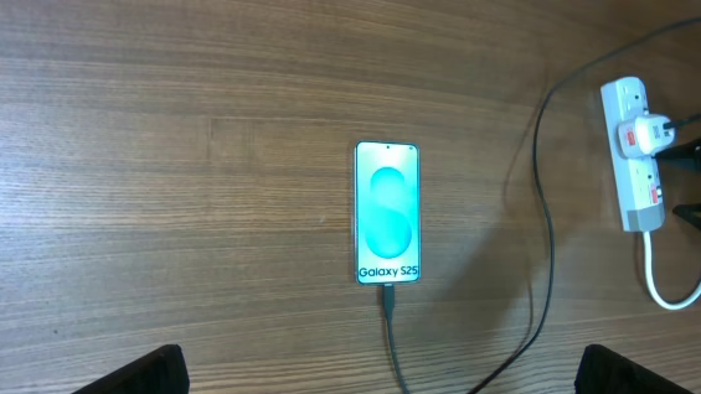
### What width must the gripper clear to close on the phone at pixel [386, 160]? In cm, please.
6.8 centimetres.

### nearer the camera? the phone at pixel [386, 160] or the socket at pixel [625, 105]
The phone.

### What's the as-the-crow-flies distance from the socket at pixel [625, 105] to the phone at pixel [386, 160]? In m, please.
0.344 metres.

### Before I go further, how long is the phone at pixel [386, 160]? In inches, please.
5.7 inches.

